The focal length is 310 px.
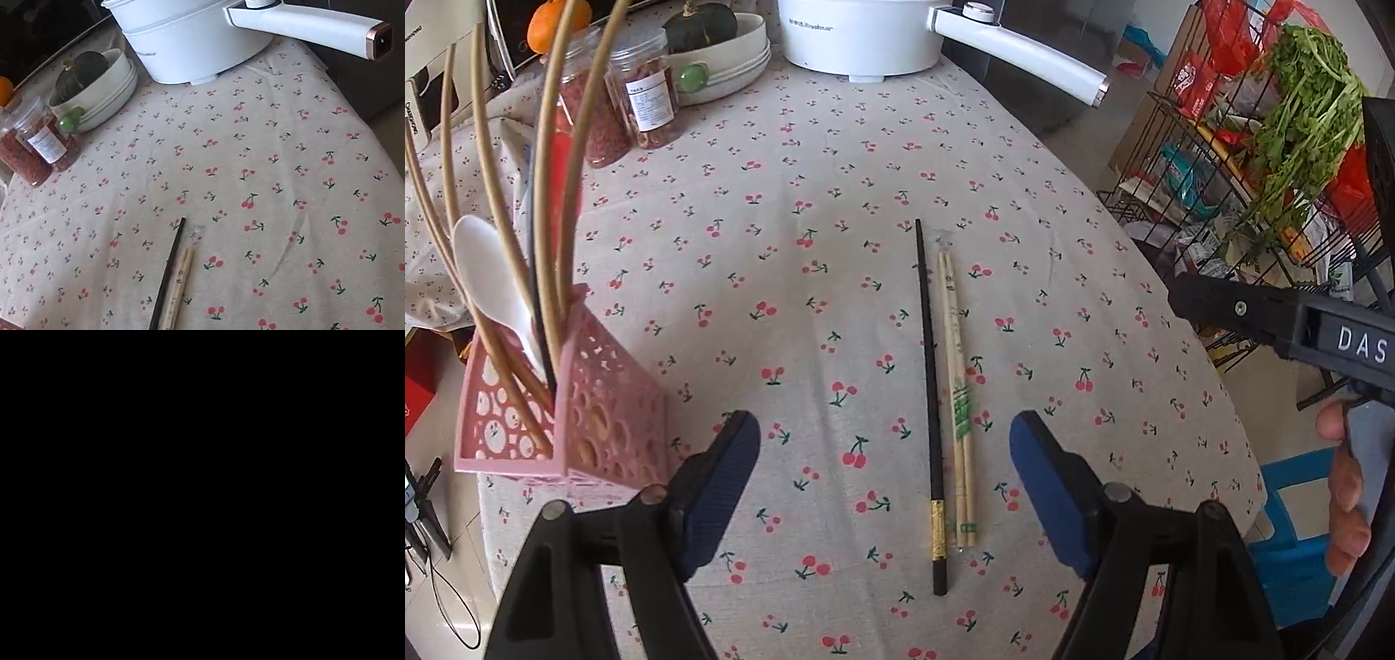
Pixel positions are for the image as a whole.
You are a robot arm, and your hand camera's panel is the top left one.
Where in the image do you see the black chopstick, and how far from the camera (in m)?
(165, 284), 0.256 m

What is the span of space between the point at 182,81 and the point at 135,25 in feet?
0.371

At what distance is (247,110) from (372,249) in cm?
23.0

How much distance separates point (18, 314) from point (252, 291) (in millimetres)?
313

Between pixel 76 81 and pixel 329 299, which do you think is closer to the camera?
pixel 329 299

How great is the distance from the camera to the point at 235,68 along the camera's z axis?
46.1cm

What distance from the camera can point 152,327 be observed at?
0.230 m

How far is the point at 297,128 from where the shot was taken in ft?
1.064

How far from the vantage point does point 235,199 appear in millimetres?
290

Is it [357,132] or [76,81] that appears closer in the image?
[357,132]

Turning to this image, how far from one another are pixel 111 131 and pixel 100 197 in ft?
0.445

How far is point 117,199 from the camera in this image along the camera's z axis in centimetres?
36.7

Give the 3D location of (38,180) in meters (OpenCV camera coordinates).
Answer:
(-0.277, 0.007, 0.480)

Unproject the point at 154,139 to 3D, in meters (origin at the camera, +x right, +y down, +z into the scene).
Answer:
(-0.064, -0.036, 0.415)

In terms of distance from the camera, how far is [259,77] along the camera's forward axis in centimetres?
42.1

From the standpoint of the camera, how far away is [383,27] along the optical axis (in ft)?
0.758

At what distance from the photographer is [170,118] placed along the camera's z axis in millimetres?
433

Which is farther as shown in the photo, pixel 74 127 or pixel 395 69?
pixel 395 69
